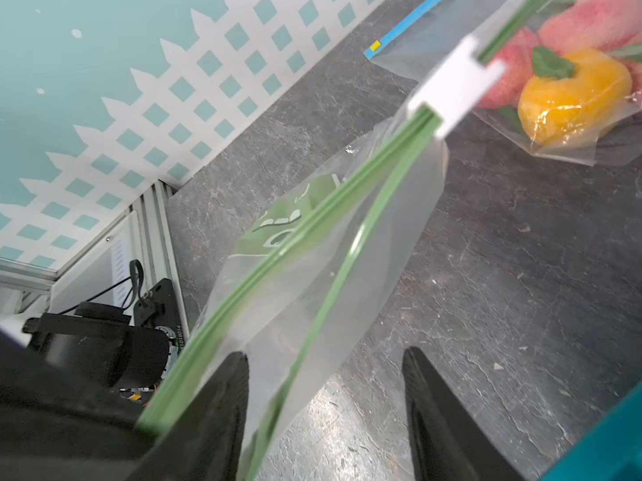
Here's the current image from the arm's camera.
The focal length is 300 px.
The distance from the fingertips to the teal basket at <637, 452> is 0.141 m.
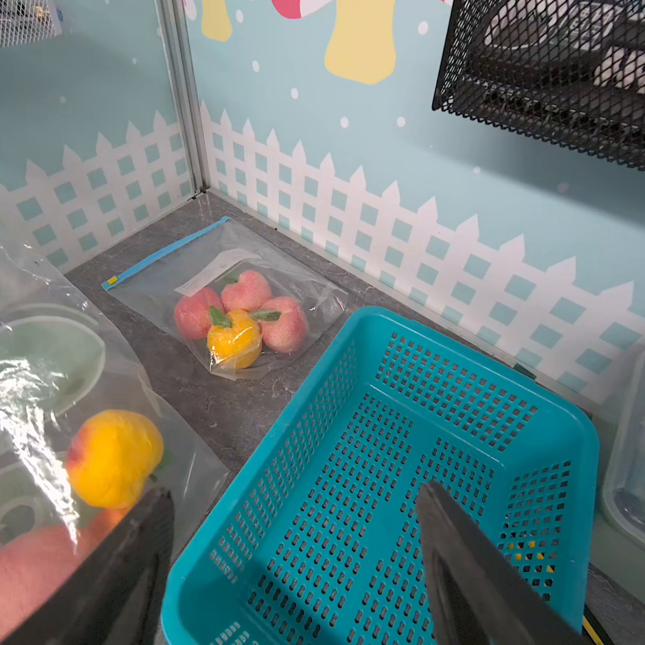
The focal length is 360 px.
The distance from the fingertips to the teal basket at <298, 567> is 0.327 m.
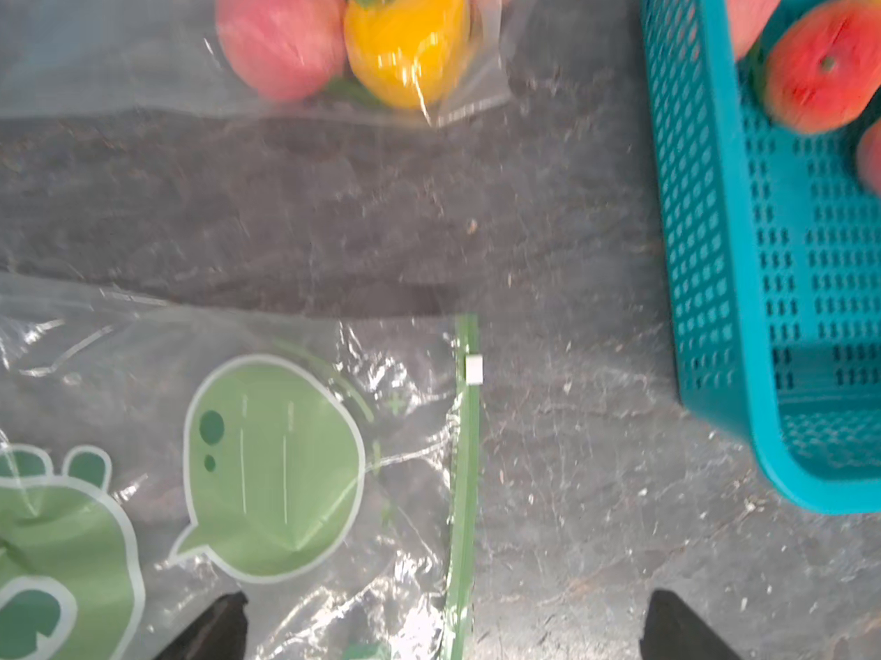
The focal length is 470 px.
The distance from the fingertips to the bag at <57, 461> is 0.262 m.
